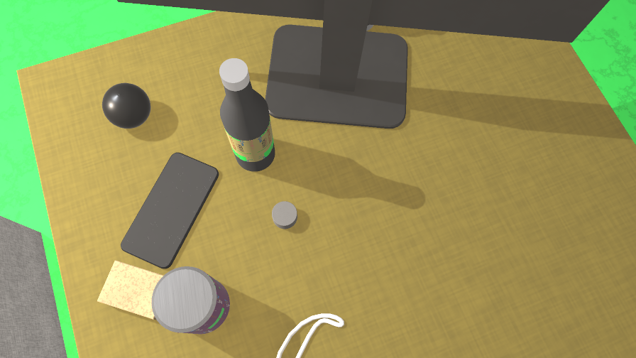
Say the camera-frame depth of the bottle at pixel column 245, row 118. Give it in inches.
About 22.0 in.

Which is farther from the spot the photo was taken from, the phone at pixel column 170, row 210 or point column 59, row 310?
My answer is point column 59, row 310.

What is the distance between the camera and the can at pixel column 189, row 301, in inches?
The depth is 21.2 in.

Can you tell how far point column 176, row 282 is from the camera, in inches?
Looks like 21.5 in.

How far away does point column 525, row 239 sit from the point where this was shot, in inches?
Its depth is about 27.0 in.

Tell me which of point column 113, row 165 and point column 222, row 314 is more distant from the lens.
The more distant is point column 113, row 165.

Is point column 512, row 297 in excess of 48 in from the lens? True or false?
False

